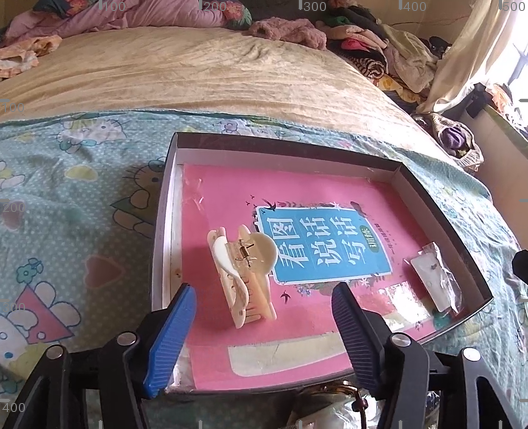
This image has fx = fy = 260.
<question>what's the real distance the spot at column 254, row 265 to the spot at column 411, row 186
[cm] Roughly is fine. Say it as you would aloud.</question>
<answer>Twenty-seven centimetres.</answer>
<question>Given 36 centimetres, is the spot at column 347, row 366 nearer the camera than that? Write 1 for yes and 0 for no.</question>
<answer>1</answer>
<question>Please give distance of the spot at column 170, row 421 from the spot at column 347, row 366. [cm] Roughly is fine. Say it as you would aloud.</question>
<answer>Twelve centimetres.</answer>
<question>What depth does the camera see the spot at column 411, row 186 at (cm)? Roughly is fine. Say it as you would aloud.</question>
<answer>Thirty-one centimetres.</answer>
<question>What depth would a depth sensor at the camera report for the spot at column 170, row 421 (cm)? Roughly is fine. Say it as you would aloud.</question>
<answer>Ten centimetres.</answer>
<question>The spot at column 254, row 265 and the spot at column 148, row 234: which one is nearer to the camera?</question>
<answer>The spot at column 254, row 265.</answer>
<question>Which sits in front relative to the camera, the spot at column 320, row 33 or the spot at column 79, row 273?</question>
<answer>The spot at column 79, row 273.</answer>
